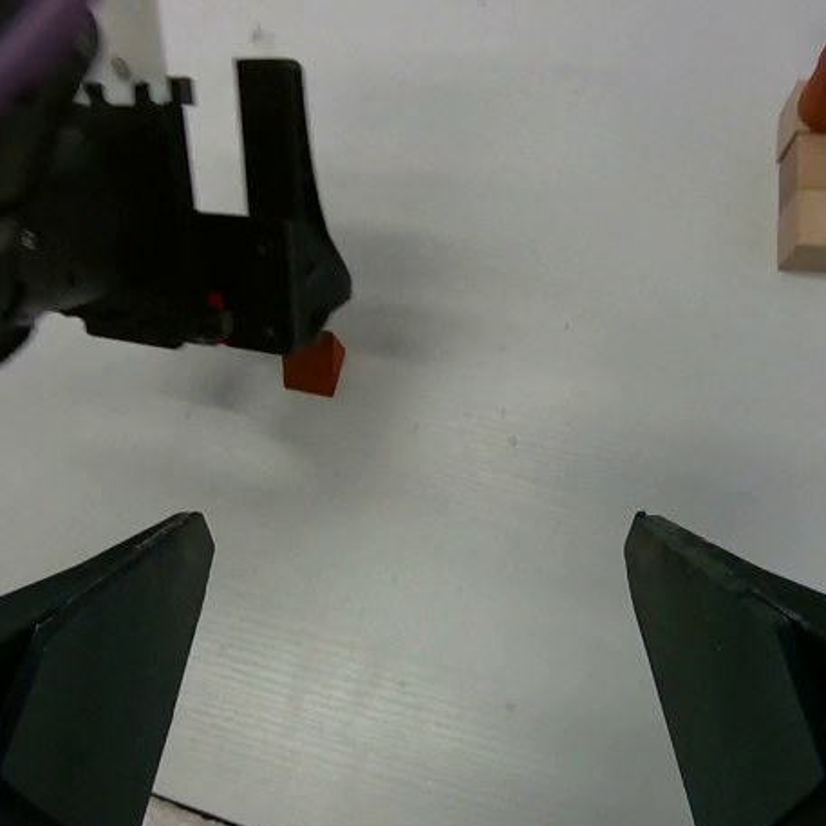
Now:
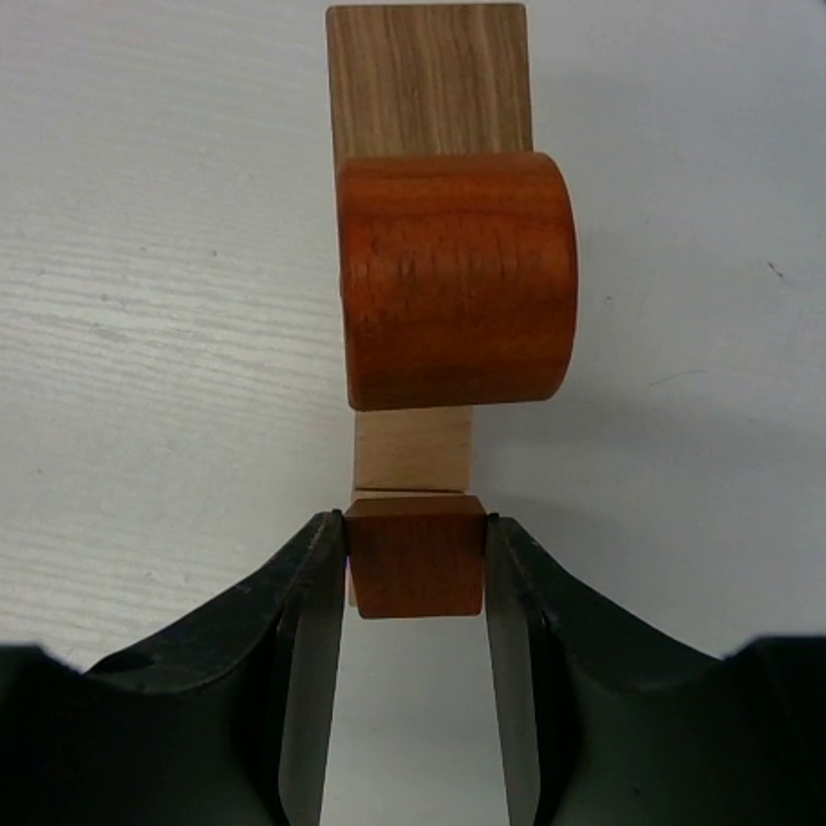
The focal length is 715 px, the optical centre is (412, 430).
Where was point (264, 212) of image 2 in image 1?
[725, 92]
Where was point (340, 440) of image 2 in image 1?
[770, 199]
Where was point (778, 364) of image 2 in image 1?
out of view
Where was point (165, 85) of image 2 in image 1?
[673, 38]
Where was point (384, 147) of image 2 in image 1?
out of view
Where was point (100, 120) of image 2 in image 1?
[640, 55]
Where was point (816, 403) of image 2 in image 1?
out of view
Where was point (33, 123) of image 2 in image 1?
[606, 58]
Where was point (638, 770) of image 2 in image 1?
on the gripper
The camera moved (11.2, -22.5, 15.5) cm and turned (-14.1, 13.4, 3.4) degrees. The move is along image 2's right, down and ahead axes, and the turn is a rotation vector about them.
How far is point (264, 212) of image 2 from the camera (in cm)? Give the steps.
Match in image 1: (725, 92)
Lens distortion: small
Corrected for the turn = (725, 92) rotated by (14.1, -13.4, -3.4) degrees = (547, -136)
Parallax in y = -136 - 212 = -348 px
Pixels from centre = -136 - 430 = -566 px
Depth = (focal length * move down - pixels from centre * move ahead) / parallax = (715 * (-22.5) - (-566) * 15.5) / (-348) = (-16087.5 - (-8773)) / (-348) = -7314.5 / (-348) = 21.0 cm
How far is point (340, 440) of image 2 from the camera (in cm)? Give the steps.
Match in image 1: (770, 199)
Lens distortion: small
Corrected for the turn = (770, 199) rotated by (14.1, -13.4, -3.4) degrees = (588, -4)
Parallax in y = -4 - 440 = -444 px
Pixels from centre = -4 - 430 = -434 px
Depth = (focal length * move down - pixels from centre * move ahead) / parallax = (715 * (-22.5) - (-434) * 15.5) / (-444) = (-16087.5 - (-6727)) / (-444) = -9360.5 / (-444) = 21.1 cm
